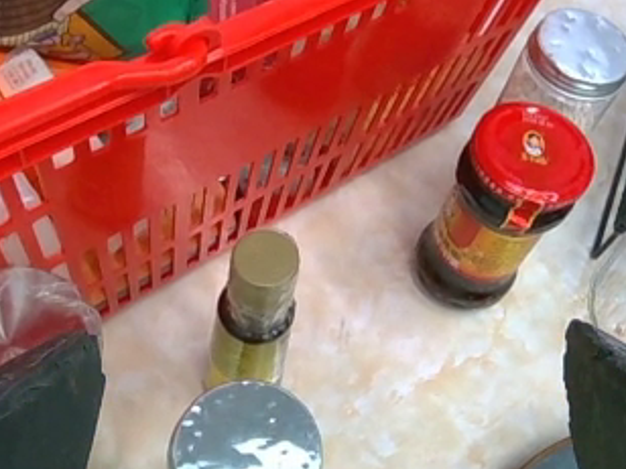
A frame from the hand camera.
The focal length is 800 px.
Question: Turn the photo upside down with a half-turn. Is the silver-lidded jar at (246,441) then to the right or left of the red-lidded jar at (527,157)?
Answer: right

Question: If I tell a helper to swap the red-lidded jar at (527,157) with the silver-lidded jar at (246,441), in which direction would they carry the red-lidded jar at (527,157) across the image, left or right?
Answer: left

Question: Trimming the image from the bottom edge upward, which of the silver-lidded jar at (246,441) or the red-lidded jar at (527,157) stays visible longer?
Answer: the red-lidded jar

